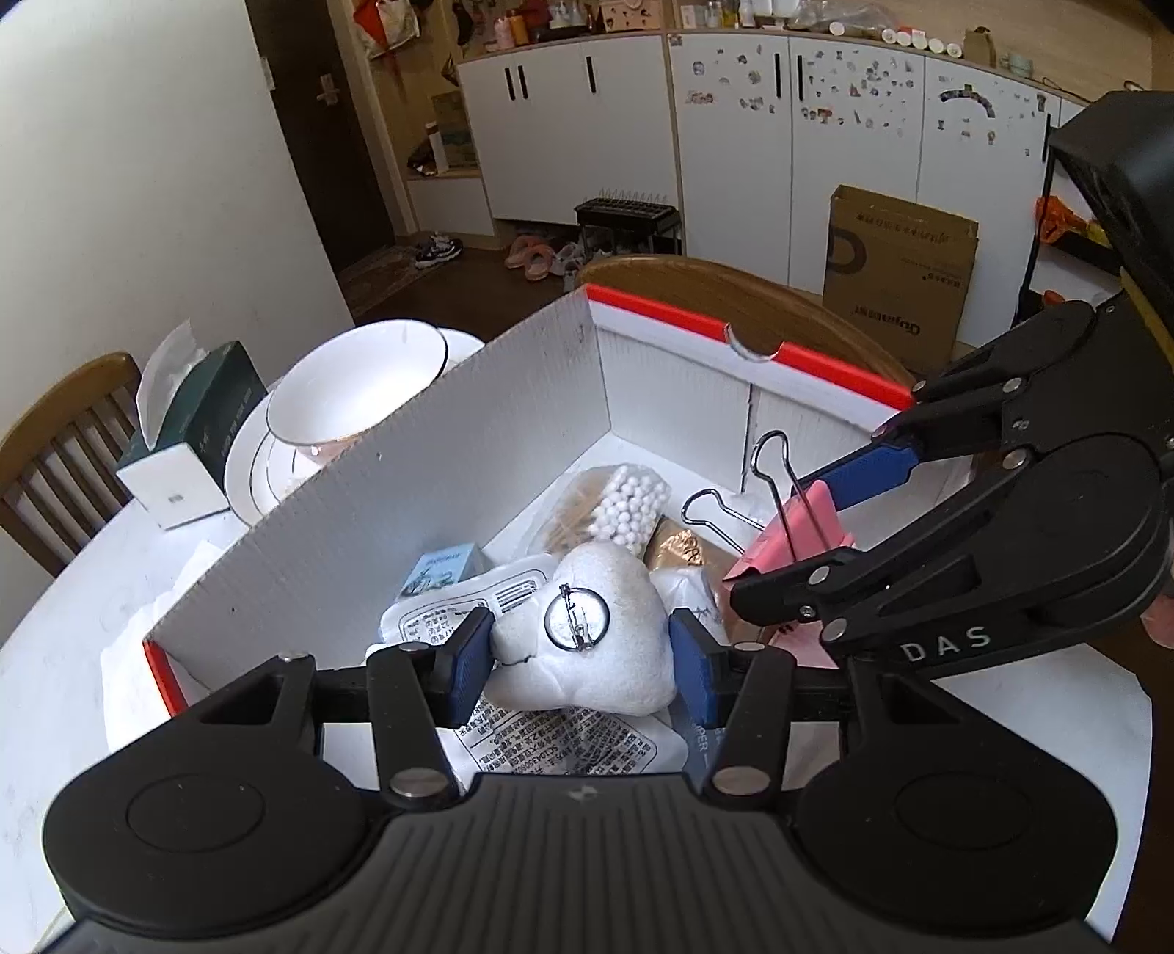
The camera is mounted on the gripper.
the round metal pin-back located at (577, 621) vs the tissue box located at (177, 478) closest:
the round metal pin-back
